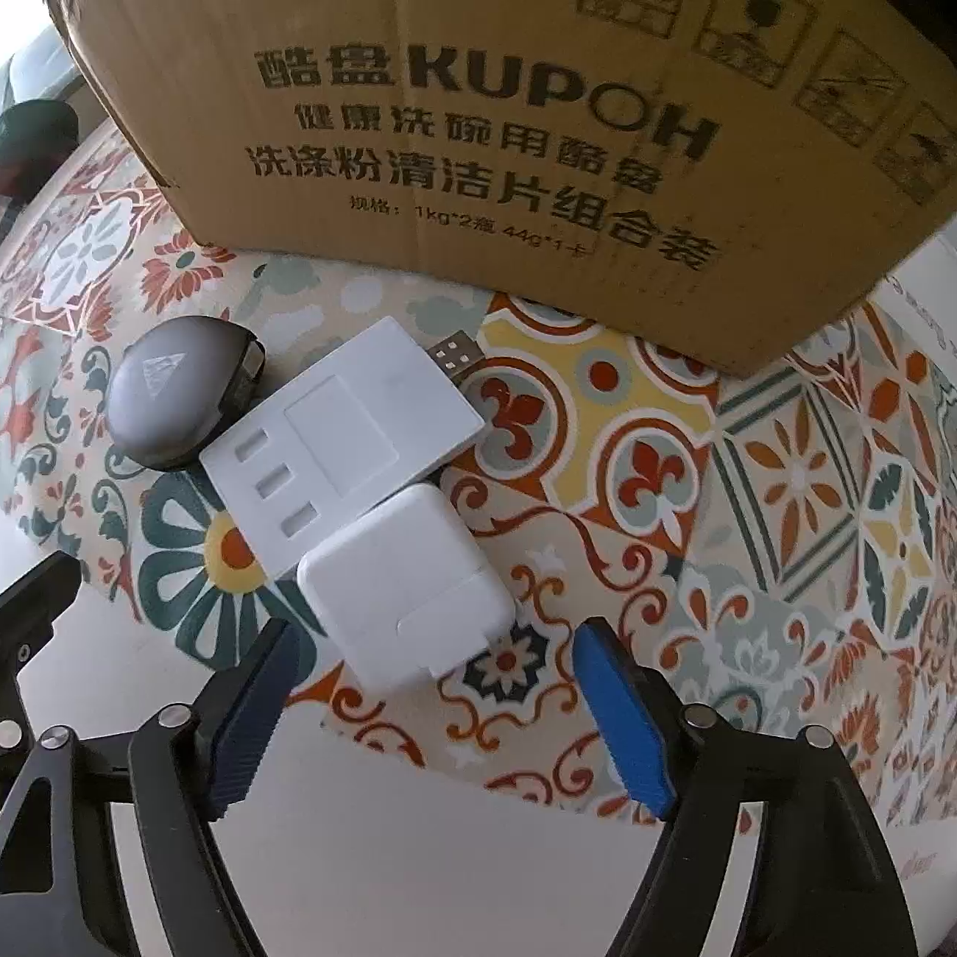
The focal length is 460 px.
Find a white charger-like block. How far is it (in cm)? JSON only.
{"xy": [400, 586], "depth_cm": 10.7}
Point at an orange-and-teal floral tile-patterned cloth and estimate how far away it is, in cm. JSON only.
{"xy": [793, 539], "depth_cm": 13.3}
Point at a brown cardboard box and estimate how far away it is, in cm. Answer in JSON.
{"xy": [699, 177], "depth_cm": 6.7}
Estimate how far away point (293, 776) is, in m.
0.127
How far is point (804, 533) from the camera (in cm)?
13.3
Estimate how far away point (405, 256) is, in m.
0.138
